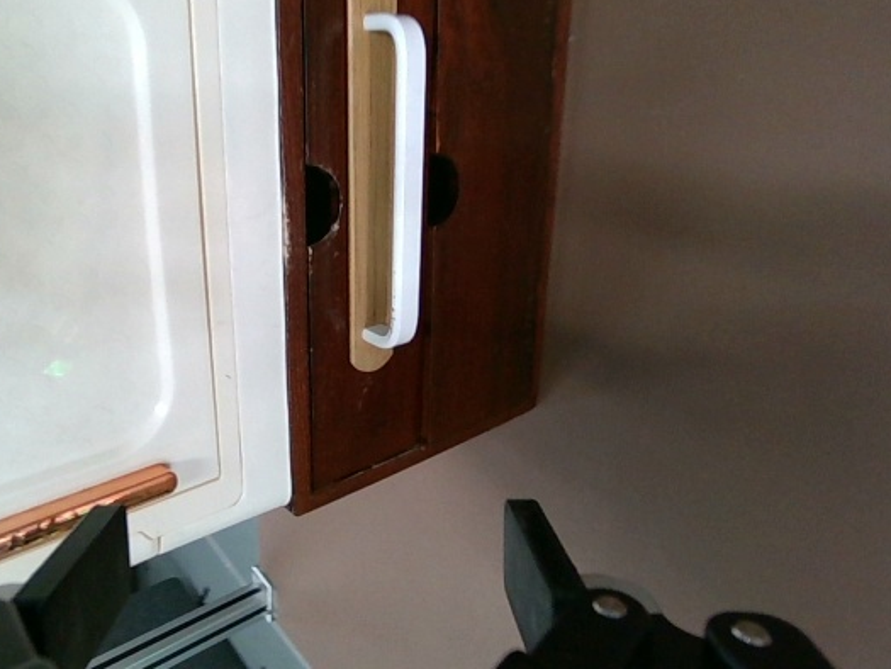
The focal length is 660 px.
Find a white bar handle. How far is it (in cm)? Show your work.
Position in the image: (401, 28)
Edges: (392, 347), (396, 16)
Size in the image = √((396 - 392)² + (347 - 16)²) = 331 px
True size ≈ 16.2 cm
Distance = focal length · true size / size in the image = 660 · 16.2 / 331 = 32.3 cm
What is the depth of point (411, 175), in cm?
31.9
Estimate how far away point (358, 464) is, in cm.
39.8
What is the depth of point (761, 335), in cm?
34.5
